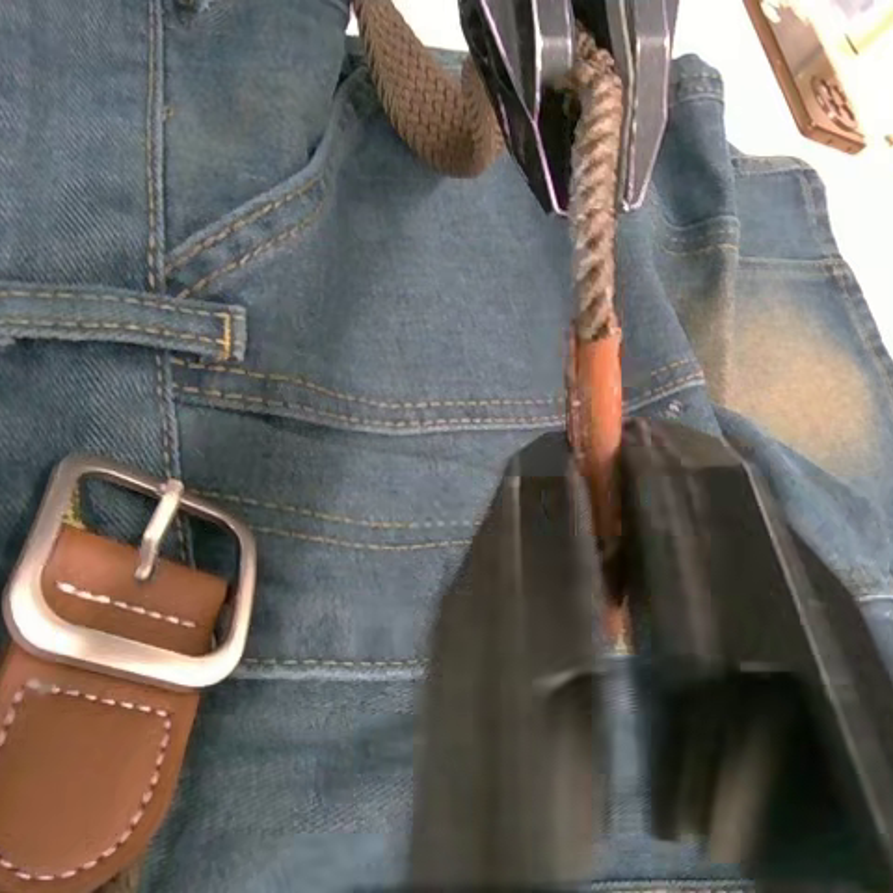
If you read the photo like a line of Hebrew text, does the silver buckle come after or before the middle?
After.
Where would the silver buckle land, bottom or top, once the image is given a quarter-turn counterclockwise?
Bottom.
